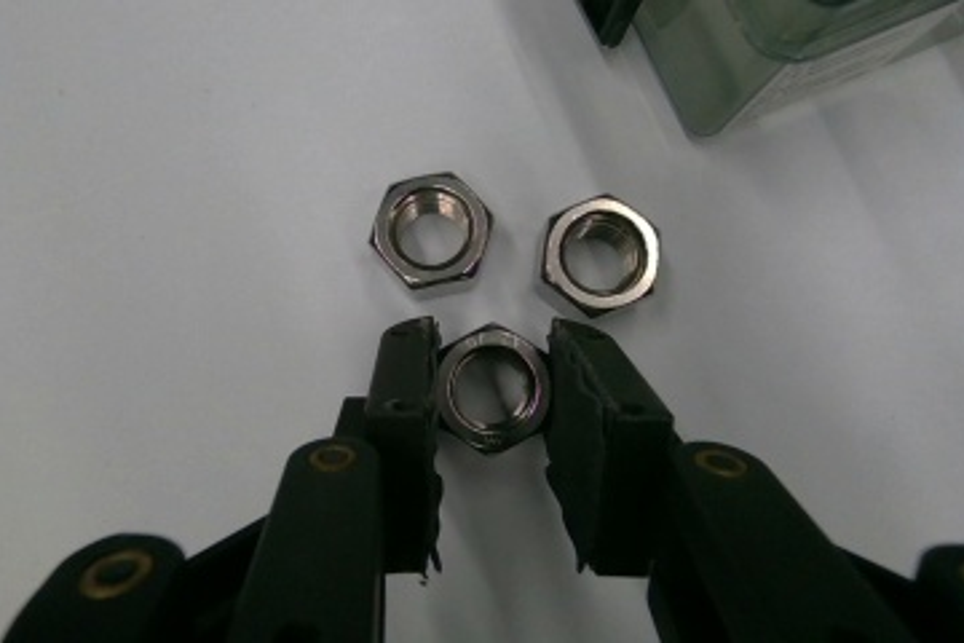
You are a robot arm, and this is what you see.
How far away does the steel nut @ column 435, row 194 sit from the point where this was shot? [meters] Answer in JSON. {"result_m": 0.105}
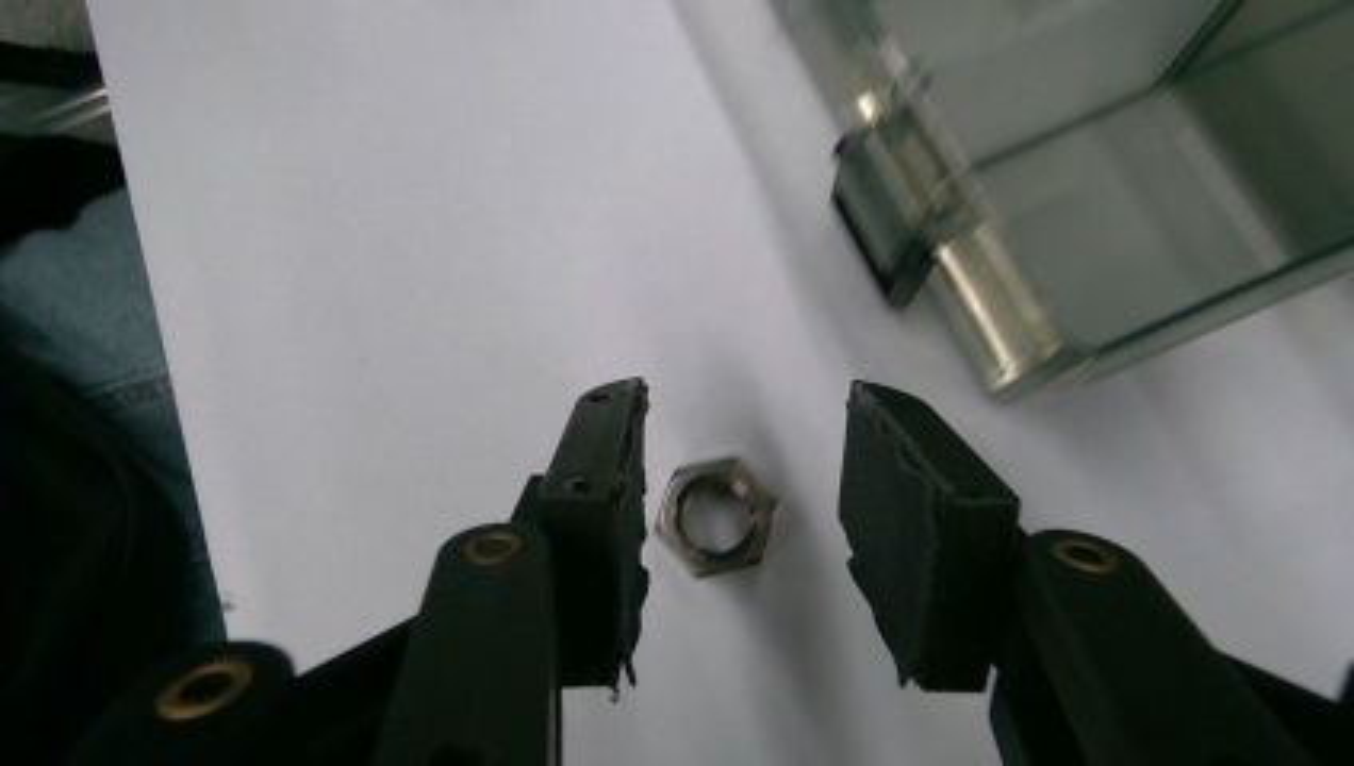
How far away does the steel hex nut sit from the point where this was shot? [meters] Answer in JSON. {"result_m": 0.130}
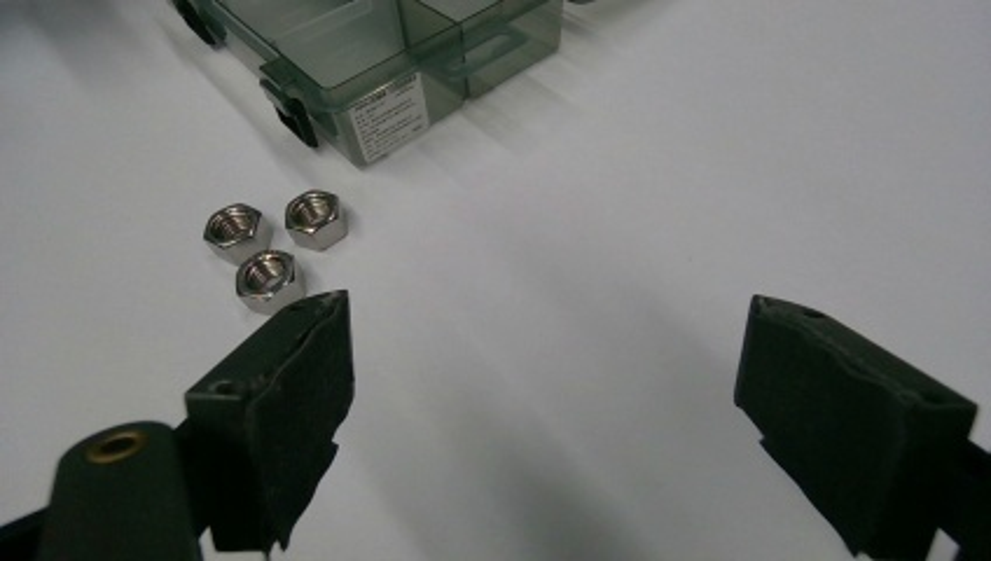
How far away does the steel hex nut @ column 314, row 211 sit from the point where this was shot? [meters] Answer in JSON. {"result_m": 0.203}
